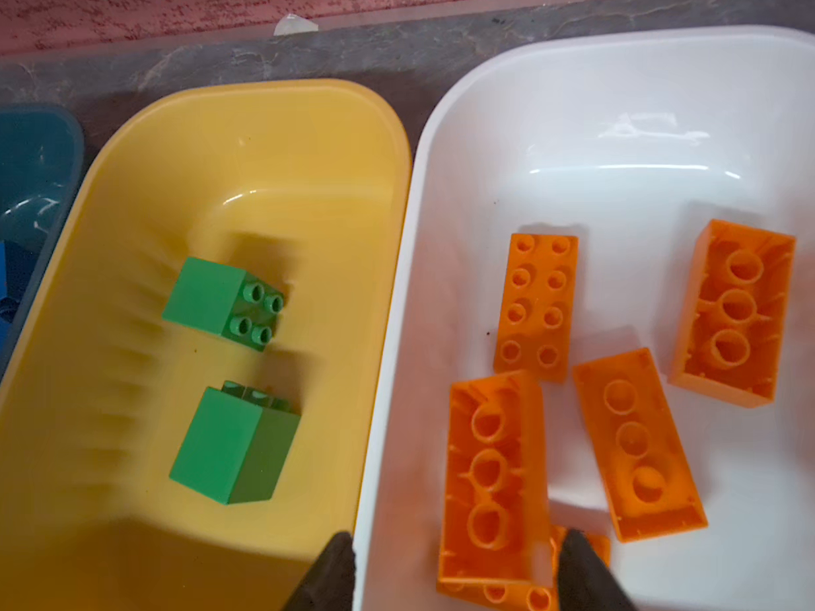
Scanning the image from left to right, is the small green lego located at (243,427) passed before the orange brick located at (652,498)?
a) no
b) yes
b)

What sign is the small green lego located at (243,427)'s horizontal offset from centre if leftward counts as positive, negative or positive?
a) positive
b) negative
a)

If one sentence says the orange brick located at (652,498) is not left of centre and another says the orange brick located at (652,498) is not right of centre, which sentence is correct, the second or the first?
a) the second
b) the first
b)

